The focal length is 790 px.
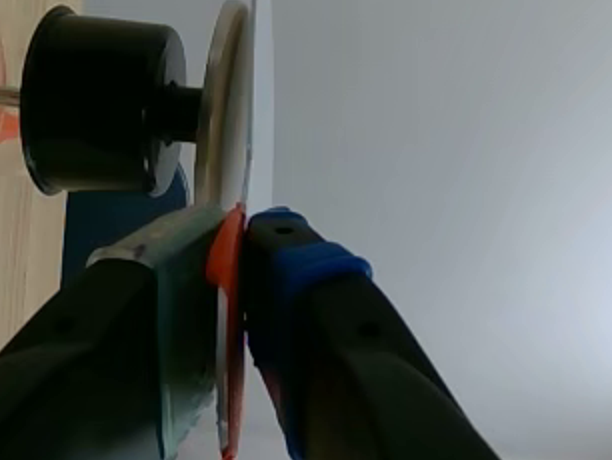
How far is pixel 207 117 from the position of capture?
141 mm

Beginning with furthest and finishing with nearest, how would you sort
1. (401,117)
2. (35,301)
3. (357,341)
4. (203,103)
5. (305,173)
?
1. (305,173)
2. (401,117)
3. (35,301)
4. (203,103)
5. (357,341)

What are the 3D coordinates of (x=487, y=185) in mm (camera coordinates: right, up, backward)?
(339, 85, -1466)

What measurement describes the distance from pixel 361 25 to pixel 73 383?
113.9 cm

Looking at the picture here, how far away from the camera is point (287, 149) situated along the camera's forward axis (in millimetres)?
1422

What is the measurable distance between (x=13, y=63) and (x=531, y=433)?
2.407 metres

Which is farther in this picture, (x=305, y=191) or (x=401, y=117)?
(x=305, y=191)

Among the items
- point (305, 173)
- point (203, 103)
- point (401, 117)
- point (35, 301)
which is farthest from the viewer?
point (305, 173)

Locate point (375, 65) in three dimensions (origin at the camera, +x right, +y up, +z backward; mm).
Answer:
(109, 261, -1234)

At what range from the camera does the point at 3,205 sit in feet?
1.437

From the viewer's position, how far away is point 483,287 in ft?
5.859

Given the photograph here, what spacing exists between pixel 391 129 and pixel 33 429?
130.7 cm

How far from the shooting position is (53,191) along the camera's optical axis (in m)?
0.166

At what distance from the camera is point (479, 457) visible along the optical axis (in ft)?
0.231

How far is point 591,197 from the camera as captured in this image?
4.838ft

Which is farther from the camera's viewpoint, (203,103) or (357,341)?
(203,103)

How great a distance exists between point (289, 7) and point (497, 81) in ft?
1.169

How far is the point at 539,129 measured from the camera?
1329mm

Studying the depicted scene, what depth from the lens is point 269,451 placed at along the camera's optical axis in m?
2.721

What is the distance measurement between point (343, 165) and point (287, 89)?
213 millimetres

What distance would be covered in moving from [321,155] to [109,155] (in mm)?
1281

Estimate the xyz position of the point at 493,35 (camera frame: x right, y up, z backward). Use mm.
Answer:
(280, 293, -1167)
